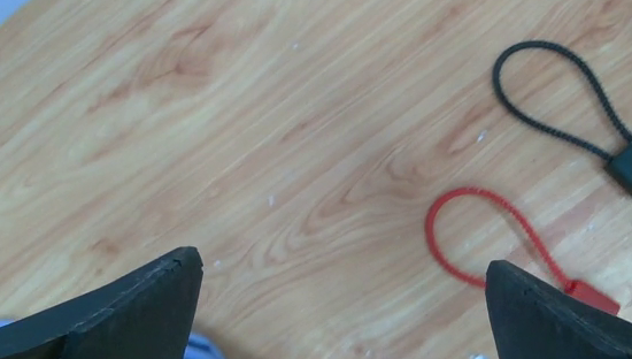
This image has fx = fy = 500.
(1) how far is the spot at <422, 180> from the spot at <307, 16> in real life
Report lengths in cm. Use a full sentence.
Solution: The spot at <307, 16> and the spot at <422, 180> are 16.3 centimetres apart.
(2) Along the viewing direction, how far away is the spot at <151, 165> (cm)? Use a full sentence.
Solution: The spot at <151, 165> is at a depth of 41.8 centimetres.
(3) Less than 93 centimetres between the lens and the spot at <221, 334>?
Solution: yep
